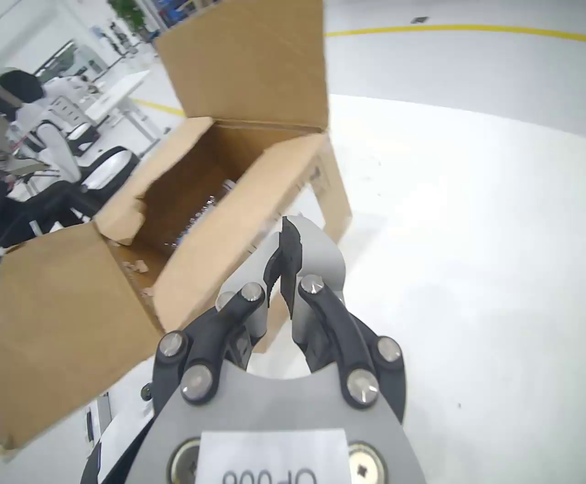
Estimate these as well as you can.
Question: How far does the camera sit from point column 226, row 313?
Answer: I'd estimate 78mm.

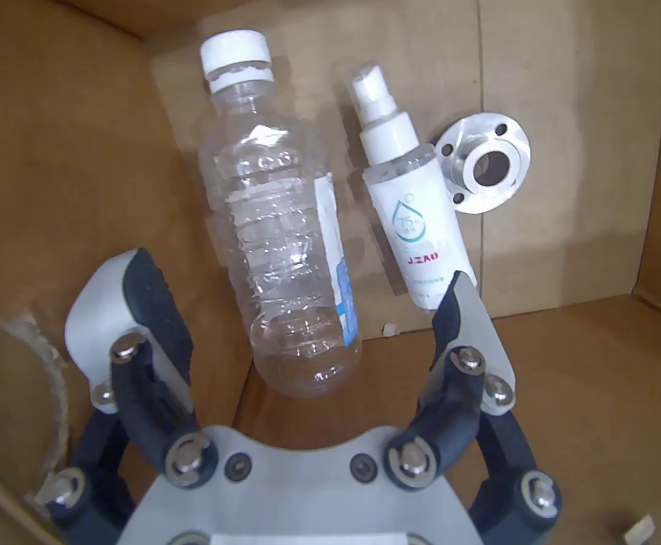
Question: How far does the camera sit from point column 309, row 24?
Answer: I'd estimate 147mm.

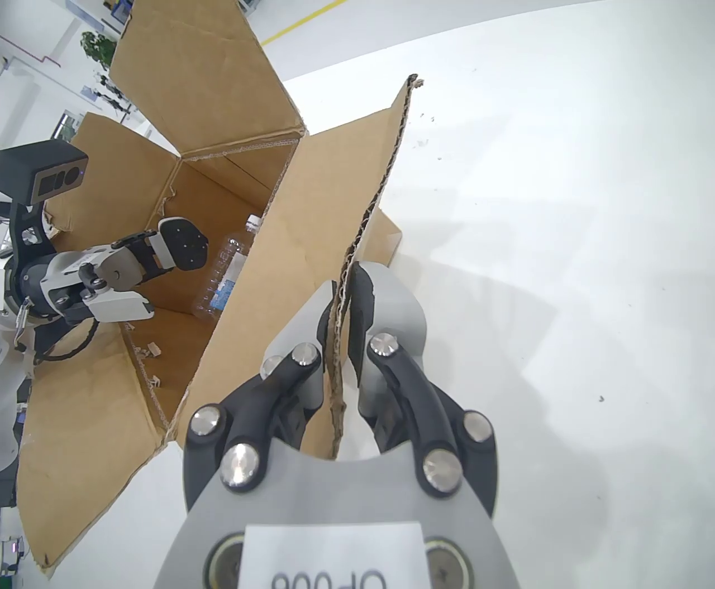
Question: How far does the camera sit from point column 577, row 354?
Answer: I'd estimate 180mm.

